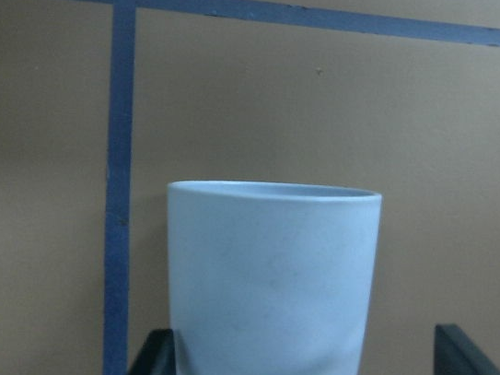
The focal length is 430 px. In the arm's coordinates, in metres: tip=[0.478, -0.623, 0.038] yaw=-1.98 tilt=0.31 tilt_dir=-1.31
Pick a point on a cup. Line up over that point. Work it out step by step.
Cup: pixel (273, 259)
Spot straight below the gripper: (301, 336)
Offset right in the image ≈ -0.015 m
Offset up in the image ≈ 0.030 m
Image right, in the arm's axes = (cos(yaw), sin(yaw)) = (cos(-1.98), sin(-1.98)) = (-0.398, -0.917)
Image up, in the arm's axes = (-sin(yaw), cos(yaw)) = (0.917, -0.398)
Move = offset right * image right + offset up * image up = -0.015 * (-0.398, -0.917) + 0.030 * (0.917, -0.398) = (0.033, 0.002) m
New position = tip + move = (0.478, -0.623) + (0.033, 0.002) = (0.511, -0.621) m
Distance to move = sqrt(0.033^2 + 0.002^2) = 0.033 m
Lined up to begin with (within 0.02 m)? 0.033 >= 0.02, so no
